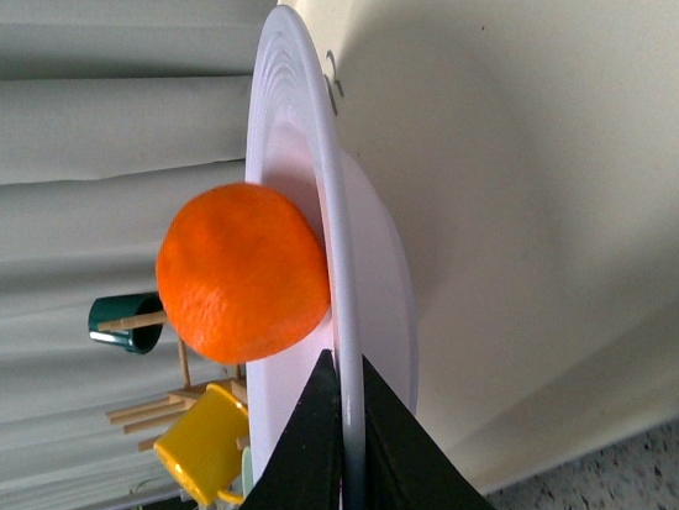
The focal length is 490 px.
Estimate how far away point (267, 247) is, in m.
0.16
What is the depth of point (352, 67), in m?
0.22
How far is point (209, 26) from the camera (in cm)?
32.5
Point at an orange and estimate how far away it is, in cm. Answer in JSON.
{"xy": [241, 271], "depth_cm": 15.5}
